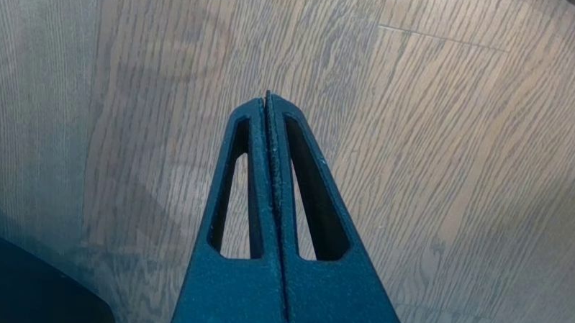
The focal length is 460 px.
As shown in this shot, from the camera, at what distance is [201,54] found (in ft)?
1.376

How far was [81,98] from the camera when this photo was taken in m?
0.430

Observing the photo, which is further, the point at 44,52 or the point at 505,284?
the point at 505,284

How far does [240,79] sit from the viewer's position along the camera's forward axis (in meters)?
0.433

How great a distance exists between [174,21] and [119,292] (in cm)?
32.8

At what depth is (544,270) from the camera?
22.26 inches

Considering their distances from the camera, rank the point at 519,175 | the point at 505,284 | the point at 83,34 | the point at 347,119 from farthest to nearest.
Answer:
1. the point at 505,284
2. the point at 519,175
3. the point at 347,119
4. the point at 83,34

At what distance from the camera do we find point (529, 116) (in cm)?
47.2

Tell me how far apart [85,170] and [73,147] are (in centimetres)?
2.8

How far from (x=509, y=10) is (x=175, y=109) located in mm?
312

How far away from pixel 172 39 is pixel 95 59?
7.7 cm

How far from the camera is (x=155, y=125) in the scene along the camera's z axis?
1.470 ft

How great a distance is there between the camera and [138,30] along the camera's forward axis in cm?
40.5

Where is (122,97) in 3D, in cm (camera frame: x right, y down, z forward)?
(-16.0, -6.2, 43.2)

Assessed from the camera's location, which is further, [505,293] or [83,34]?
[505,293]

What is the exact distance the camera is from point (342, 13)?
41.2 centimetres

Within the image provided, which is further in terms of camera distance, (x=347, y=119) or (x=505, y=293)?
(x=505, y=293)

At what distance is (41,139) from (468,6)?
0.423 m

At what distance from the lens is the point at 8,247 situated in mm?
480

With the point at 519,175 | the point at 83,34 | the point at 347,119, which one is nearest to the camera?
the point at 83,34

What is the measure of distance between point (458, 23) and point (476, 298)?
1.068 ft

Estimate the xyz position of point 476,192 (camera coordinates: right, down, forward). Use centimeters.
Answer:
(19.2, 3.1, 50.8)

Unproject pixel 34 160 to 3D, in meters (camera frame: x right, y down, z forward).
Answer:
(-0.263, -0.001, 0.456)
